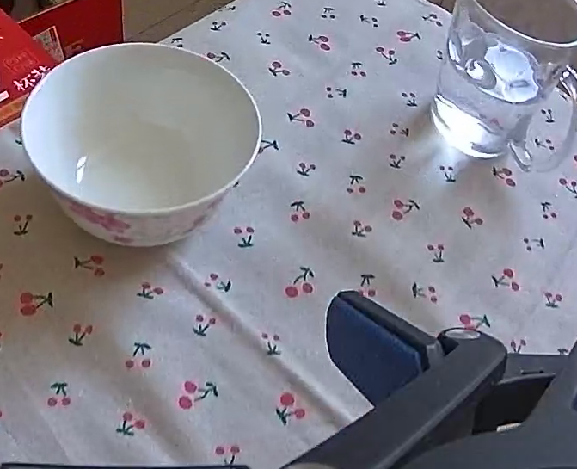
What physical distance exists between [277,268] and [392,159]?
104mm

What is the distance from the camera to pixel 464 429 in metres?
0.087

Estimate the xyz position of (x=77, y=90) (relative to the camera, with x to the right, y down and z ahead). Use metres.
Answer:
(-0.105, -0.072, 0.306)

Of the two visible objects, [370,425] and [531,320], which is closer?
[370,425]

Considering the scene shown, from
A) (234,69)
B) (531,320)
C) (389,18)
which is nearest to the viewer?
(531,320)

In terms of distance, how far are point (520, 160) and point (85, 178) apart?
10.28 inches

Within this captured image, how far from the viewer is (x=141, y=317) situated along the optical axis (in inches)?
11.36

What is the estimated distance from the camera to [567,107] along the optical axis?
0.428m

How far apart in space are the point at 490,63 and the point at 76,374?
10.29 inches

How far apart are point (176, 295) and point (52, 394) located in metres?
0.075

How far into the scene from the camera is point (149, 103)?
0.326 m

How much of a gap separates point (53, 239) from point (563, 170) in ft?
1.016

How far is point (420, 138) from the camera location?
387 mm

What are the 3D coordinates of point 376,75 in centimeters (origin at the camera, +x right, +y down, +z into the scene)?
(6.0, -10.2, 41.2)

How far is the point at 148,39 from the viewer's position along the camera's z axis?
49.35 inches

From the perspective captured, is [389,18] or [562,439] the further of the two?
[389,18]

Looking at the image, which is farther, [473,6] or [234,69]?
[234,69]

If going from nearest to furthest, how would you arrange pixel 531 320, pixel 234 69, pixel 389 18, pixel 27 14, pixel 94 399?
pixel 94 399 < pixel 531 320 < pixel 234 69 < pixel 389 18 < pixel 27 14

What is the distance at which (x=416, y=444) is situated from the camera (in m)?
0.075

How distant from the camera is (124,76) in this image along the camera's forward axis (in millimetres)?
317

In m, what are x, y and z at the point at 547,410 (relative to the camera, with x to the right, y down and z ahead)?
(0.035, 0.023, 0.078)

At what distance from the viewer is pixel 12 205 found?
1.005ft

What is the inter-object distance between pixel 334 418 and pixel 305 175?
137 mm
